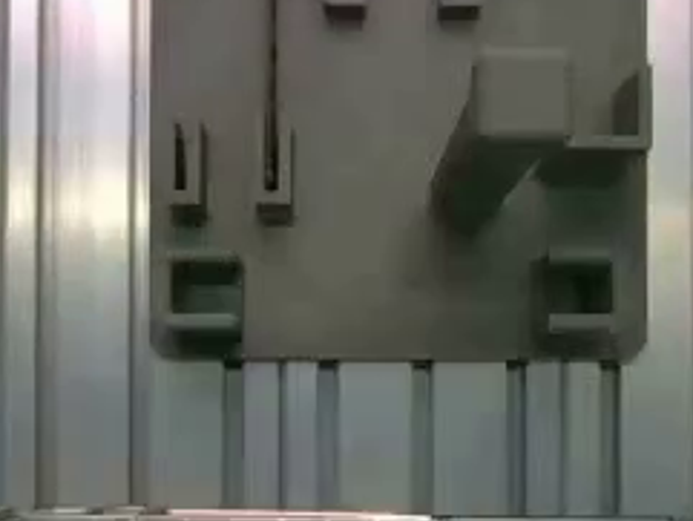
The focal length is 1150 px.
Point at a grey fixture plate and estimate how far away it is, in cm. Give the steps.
Pixel: (401, 125)
Edges: (153, 93), (648, 93)
Apparent size = 648 - 153 = 495 px
Actual size ≈ 20.2 cm
Depth = focal length × actual size / apparent size = 1150 × 20.2 / 495 = 46.9 cm
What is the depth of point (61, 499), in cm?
48.5
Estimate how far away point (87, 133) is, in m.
0.487
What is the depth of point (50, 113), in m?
0.489
